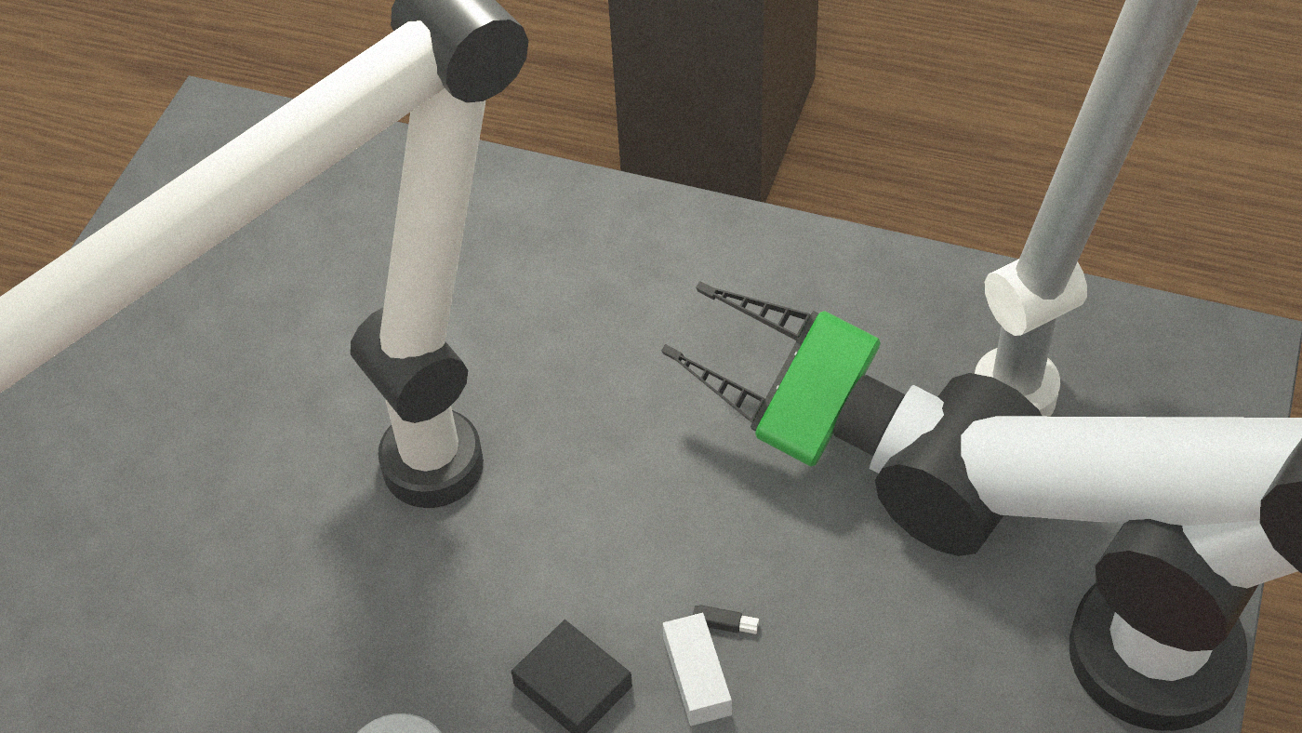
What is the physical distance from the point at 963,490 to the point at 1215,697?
10.25 inches

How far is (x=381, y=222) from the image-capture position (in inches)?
73.71

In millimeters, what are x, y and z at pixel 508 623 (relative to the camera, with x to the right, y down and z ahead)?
(-124, 222, 1585)

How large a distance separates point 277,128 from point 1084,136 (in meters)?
0.591

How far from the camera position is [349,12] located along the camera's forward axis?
10.068 ft

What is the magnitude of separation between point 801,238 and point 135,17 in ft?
5.484

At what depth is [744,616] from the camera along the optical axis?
5.151 feet

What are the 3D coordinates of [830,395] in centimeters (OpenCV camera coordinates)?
(15.7, 2.6, 159.5)

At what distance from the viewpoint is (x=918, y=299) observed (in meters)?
1.785

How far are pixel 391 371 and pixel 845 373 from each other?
392 mm

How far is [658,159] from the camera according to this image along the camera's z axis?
8.966 ft

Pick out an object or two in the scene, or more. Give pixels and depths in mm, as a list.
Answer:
- plug (727, 619): 1565 mm

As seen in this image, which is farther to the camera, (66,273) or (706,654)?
(706,654)

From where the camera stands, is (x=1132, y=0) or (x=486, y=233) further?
(x=486, y=233)

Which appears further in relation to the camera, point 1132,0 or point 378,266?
point 378,266

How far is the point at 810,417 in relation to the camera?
5.230ft

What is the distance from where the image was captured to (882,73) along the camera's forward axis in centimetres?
293.5

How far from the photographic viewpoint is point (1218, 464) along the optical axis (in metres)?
1.292
